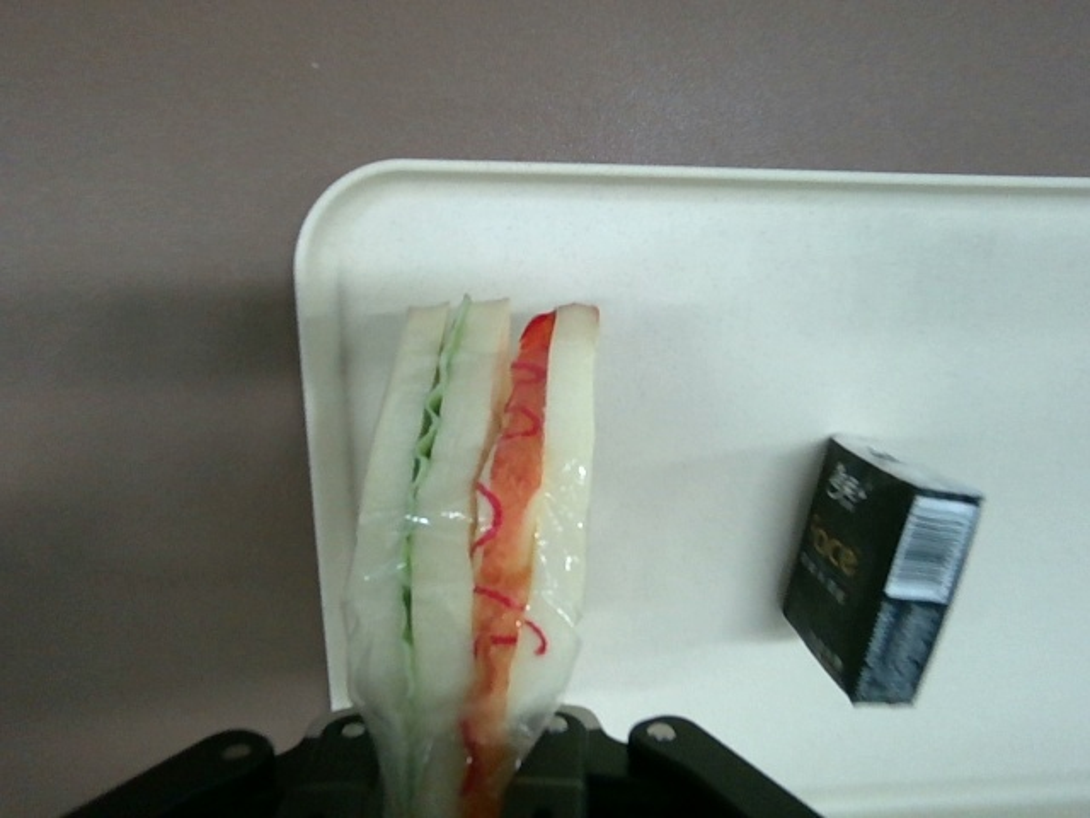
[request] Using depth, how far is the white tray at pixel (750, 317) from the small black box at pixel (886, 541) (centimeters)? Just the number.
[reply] 8.5
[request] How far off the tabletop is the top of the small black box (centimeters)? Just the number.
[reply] 5.2
